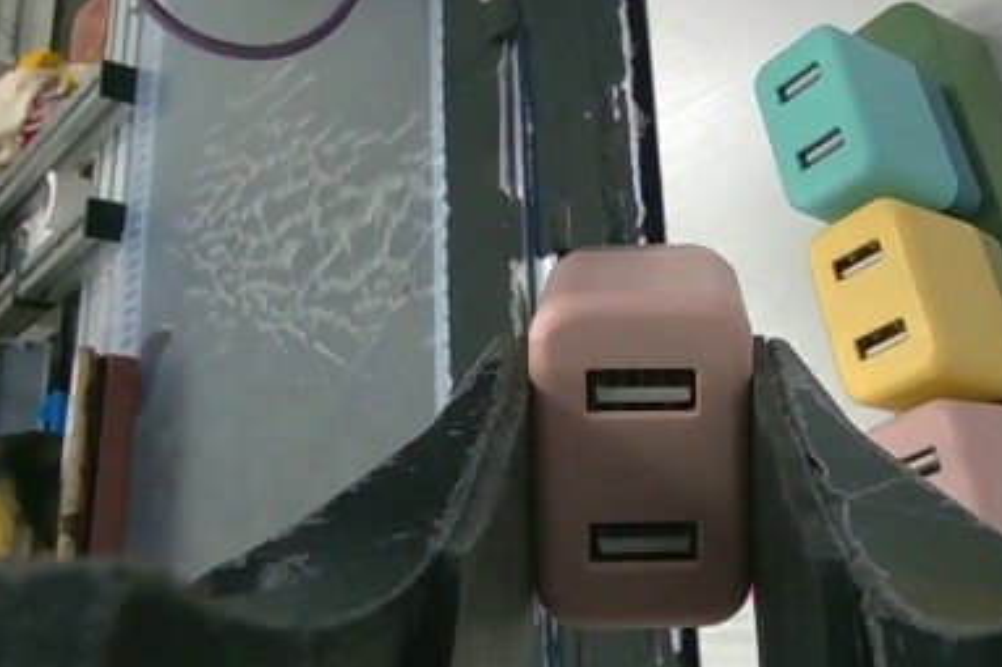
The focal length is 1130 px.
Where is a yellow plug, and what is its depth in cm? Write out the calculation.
Location: (922, 307)
Opposite edges: (886, 200), (952, 398)
Size in the image = sqrt((952 - 886)^2 + (398 - 200)^2) = 209 px
True size ≈ 4.2 cm
Distance = focal length * true size / size in the image = 1130 * 4.2 / 209 = 22.7 cm
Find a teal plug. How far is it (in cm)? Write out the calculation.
Location: (862, 129)
Opposite edges: (830, 26), (884, 196)
Size in the image = sqrt((884 - 830)^2 + (196 - 26)^2) = 178 px
True size ≈ 4.0 cm
Distance = focal length * true size / size in the image = 1130 * 4.0 / 178 = 25.4 cm
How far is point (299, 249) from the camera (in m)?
0.580
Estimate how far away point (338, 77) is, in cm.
58.4
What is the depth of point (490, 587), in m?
0.079
